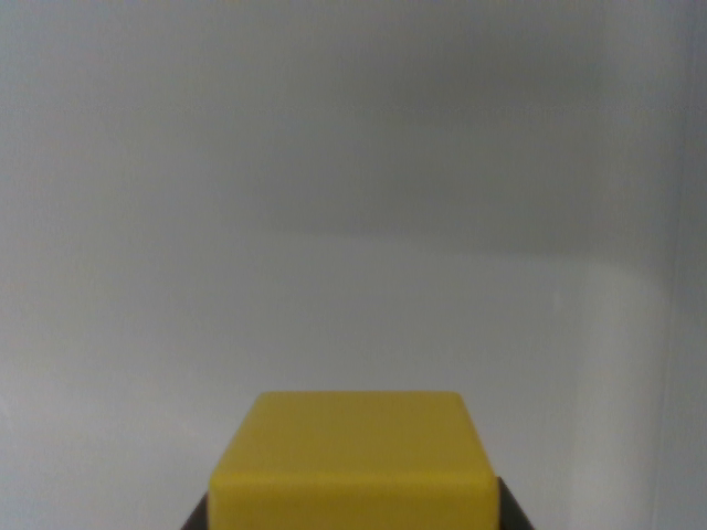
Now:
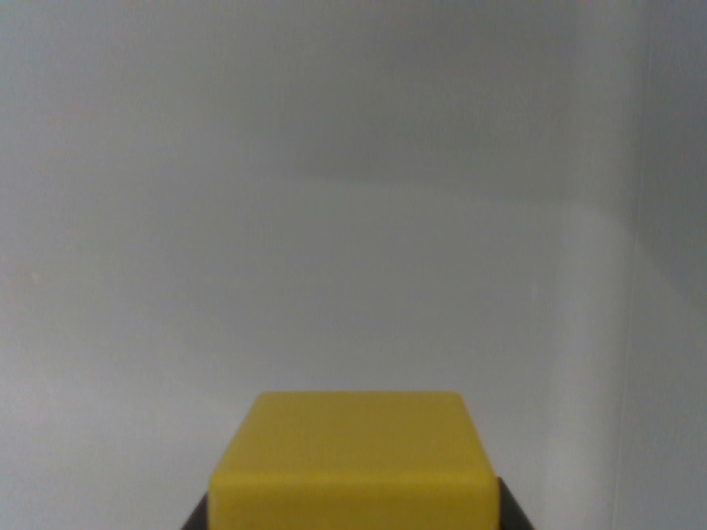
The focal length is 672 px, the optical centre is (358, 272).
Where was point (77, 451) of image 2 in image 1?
[35, 482]
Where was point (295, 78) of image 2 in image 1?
[281, 55]
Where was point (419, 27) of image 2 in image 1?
out of view
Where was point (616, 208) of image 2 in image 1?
[655, 205]
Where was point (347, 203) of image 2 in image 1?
[342, 200]
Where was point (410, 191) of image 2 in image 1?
[414, 186]
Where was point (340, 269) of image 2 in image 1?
[334, 276]
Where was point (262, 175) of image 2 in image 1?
[244, 167]
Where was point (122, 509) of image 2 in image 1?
out of view
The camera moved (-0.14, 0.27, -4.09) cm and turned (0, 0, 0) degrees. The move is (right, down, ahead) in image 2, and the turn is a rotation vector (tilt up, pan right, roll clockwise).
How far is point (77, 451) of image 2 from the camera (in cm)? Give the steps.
Match in image 1: (35, 482)
Lens distortion: small
Corrected for the turn = (35, 482) rotated by (0, 0, 0) degrees = (35, 482)
Parallax in x = 35 - 77 = -42 px
Pixels from centre = 35 - 358 = -323 px
Depth = (focal length · move right - pixels from centre · move ahead) / parallax = (672 · (-0.14) - (-323) · (-4.09)) / (-42) = (-94.08 - 1321.07) / (-42) = -1415.15 / (-42) = 33.7 cm
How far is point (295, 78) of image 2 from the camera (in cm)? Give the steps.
Match in image 1: (281, 55)
Lens distortion: small
Corrected for the turn = (281, 55) rotated by (0, 0, 0) degrees = (281, 55)
Parallax in y = 55 - 78 = -23 px
Pixels from centre = 55 - 272 = -217 px
Depth = (focal length · move down - pixels from centre · move ahead) / parallax = (672 · 0.27 - (-217) · (-4.09)) / (-23) = (181.44 - 887.53) / (-23) = -706.09 / (-23) = 30.7 cm
